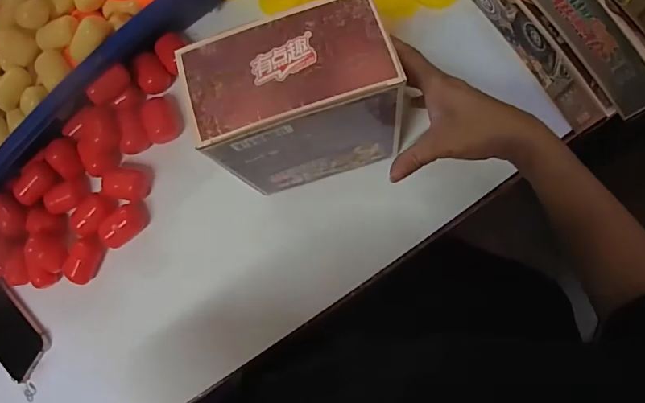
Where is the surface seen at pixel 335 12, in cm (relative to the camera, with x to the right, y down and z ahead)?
(0.8, -11.4, 28.4)

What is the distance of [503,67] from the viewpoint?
436mm

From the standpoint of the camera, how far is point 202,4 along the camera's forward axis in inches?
18.63

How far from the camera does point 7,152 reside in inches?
16.59

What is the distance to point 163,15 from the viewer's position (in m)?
0.443

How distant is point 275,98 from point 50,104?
0.283m

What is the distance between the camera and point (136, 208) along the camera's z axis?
1.517ft

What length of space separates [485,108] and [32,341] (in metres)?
0.496

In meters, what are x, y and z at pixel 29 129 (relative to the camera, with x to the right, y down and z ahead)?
(-0.288, -0.077, 0.426)

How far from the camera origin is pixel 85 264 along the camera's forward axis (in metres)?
0.450

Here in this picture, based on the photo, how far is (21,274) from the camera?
45.0cm

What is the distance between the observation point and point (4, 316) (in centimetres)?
45.8

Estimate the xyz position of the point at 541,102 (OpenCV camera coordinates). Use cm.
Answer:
(20.6, -9.7, 43.1)

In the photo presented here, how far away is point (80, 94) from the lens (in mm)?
444
